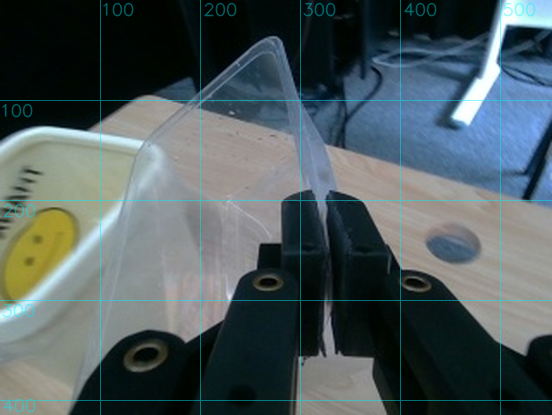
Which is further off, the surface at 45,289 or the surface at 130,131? the surface at 130,131
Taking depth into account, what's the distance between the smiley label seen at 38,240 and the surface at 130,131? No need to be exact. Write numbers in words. two hundred eighty millimetres
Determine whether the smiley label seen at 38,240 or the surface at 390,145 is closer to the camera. the smiley label seen at 38,240
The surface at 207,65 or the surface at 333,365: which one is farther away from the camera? the surface at 207,65
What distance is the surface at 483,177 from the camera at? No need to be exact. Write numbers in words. one thousand two hundred twenty-eight millimetres
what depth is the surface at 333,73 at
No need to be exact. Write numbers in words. one thousand six hundred fifteen millimetres
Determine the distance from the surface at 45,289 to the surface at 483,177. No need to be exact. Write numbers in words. one thousand three hundred eighteen millimetres
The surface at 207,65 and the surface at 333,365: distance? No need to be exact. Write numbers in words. one thousand four hundred sixty-six millimetres
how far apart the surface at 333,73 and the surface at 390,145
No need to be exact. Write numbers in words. four hundred thirty-nine millimetres
